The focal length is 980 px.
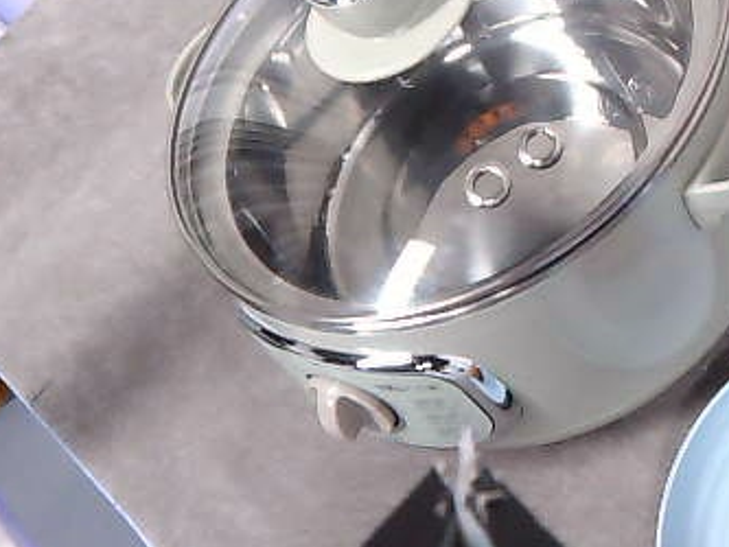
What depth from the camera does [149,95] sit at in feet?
2.30

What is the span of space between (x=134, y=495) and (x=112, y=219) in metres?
0.20

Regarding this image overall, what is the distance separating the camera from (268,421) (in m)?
0.51

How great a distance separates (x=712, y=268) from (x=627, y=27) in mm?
134

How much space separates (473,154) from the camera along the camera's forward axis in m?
0.50

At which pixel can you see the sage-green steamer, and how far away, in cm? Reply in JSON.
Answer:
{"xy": [664, 305], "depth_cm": 35.5}

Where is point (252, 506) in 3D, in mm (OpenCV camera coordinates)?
(-55, 115, 491)

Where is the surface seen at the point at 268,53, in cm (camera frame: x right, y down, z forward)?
(-4.2, -9.8, 45.1)

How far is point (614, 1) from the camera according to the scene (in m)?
0.43

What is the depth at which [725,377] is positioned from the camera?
1.334 feet

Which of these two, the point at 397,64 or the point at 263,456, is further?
the point at 263,456

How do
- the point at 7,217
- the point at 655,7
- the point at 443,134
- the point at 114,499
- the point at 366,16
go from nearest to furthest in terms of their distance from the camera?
the point at 366,16 < the point at 655,7 < the point at 443,134 < the point at 114,499 < the point at 7,217

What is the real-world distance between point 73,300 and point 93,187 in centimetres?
8.9

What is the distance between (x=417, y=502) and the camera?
0.12 meters

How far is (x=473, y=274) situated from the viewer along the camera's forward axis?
45.9 centimetres

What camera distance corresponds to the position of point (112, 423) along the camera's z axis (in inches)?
22.20

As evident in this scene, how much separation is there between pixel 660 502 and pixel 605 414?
4.7cm

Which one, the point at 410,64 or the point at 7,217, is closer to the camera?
the point at 410,64
